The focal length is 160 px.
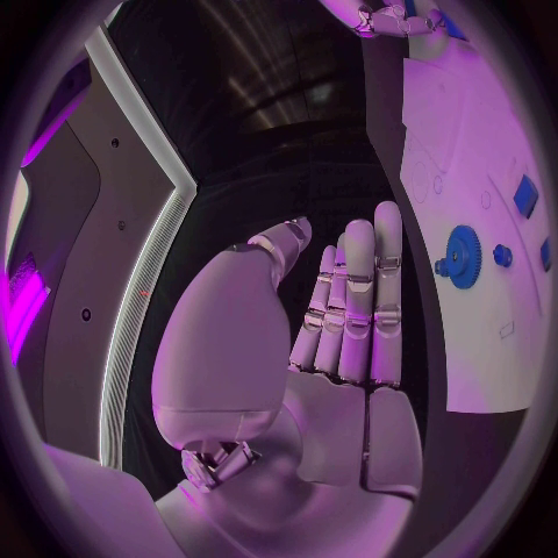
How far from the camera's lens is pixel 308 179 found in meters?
0.98

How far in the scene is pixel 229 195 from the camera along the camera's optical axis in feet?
4.12

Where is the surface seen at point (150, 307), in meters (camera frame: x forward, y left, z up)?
(1.134, 1.188, -0.205)

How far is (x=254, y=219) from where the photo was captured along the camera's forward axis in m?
1.03

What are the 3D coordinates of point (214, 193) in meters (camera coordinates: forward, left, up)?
(1.387, 0.655, 0.679)

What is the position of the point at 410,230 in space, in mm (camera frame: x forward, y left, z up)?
(289, -306, 92)

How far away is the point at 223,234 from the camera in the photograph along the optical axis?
43.13 inches

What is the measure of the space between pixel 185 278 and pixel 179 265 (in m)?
0.19

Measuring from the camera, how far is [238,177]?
130.3cm

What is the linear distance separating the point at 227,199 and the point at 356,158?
105.6cm

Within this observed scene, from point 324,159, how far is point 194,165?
1.54 m

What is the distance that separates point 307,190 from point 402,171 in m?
0.74

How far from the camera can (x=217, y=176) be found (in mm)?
1499

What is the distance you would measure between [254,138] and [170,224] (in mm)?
1074

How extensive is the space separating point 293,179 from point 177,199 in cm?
129.7

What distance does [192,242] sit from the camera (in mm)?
1220

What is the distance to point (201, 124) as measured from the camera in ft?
3.80

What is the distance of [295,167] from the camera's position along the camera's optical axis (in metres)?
1.07
